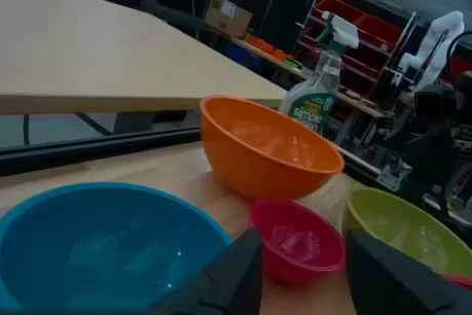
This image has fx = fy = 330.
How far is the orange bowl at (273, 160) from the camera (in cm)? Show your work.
Real span ≈ 16.8 cm
Opposite edges: (202, 124), (322, 184)
Span in the image = sqrt((322 - 202)^2 + (184 - 124)^2) = 134 px
Depth = focal length * real span / span in the image = 330 * 16.8 / 134 = 41.4 cm
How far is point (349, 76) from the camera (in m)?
3.562
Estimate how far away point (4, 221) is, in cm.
19.5
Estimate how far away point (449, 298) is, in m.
0.063
